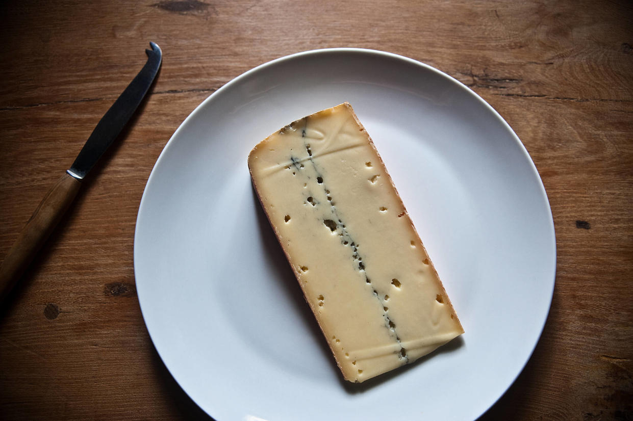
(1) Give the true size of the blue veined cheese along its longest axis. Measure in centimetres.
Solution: Around 15.0 centimetres, longest side.
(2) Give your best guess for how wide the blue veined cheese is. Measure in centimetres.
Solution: 7.2 centimetres wide.
